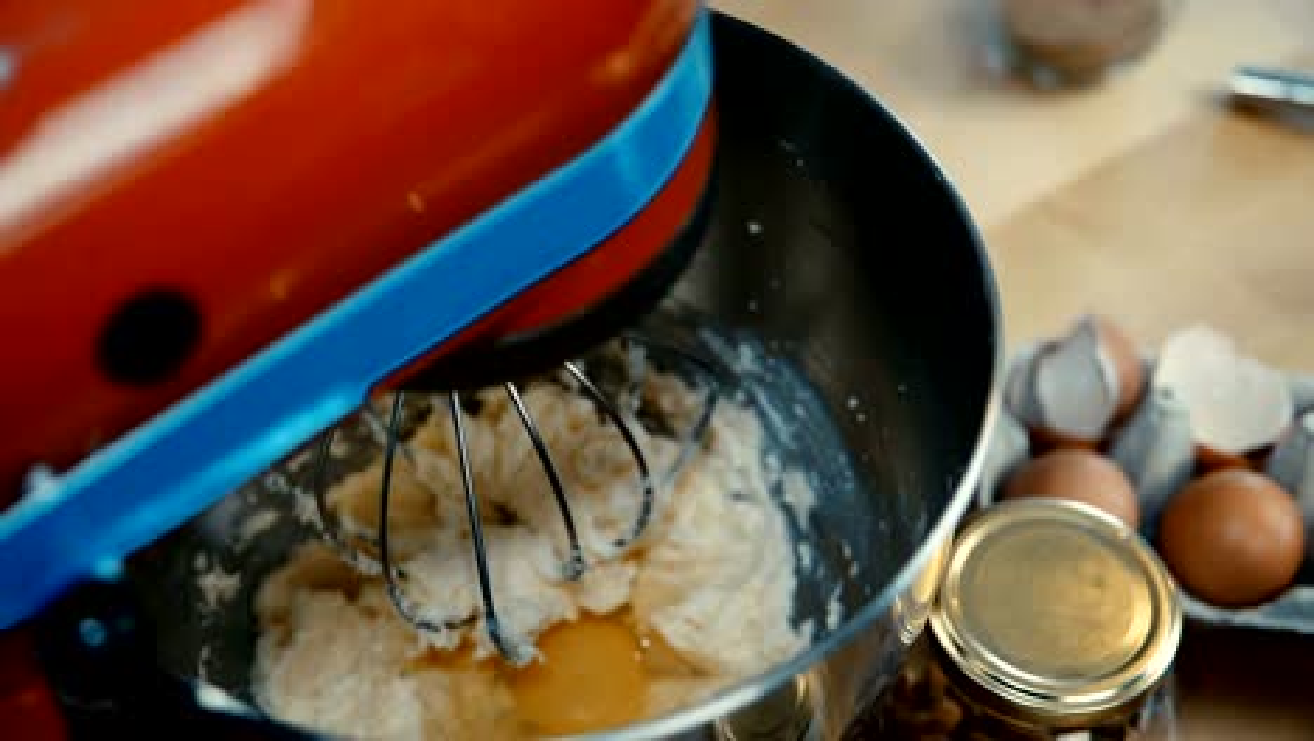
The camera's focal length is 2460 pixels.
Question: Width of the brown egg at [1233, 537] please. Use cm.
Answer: The brown egg at [1233, 537] has a width of 4.0 cm.

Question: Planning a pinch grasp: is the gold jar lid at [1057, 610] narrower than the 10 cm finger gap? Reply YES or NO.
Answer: YES

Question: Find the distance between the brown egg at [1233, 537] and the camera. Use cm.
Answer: In camera coordinates, the brown egg at [1233, 537] has a depth of 68.1 cm.

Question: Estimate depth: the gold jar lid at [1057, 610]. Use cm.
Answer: The camera is separated from the gold jar lid at [1057, 610] by 64.1 cm.

